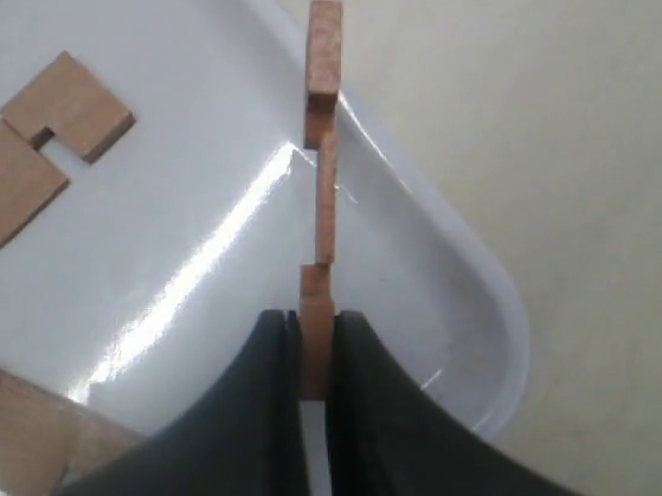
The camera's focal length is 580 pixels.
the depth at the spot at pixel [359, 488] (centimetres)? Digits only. 5.8
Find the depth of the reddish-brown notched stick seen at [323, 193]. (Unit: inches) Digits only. 4.4
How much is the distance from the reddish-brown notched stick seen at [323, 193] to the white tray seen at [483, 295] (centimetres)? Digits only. 6.2
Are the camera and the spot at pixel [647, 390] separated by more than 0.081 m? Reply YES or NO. YES
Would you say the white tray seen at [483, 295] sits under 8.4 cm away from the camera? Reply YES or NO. NO
